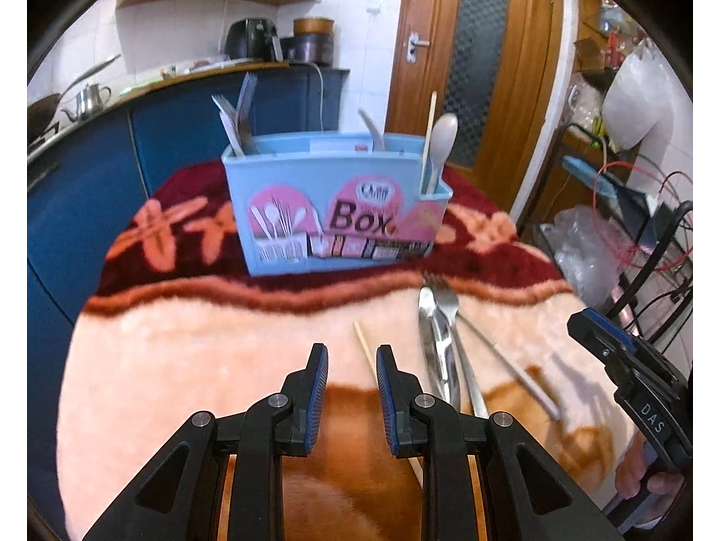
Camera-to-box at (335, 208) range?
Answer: approx. 18.7 centimetres
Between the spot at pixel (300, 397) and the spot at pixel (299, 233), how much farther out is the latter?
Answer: approx. 11.6 centimetres
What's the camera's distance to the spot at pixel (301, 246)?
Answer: approx. 20.6 centimetres
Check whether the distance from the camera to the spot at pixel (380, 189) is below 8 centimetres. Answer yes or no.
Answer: no
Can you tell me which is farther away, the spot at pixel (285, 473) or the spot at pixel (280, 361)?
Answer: the spot at pixel (280, 361)
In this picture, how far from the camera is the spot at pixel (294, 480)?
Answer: approx. 11.3 centimetres
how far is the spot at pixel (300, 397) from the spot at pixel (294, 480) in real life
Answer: approx. 8.3 centimetres
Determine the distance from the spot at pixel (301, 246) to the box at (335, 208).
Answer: approx. 4.3 centimetres
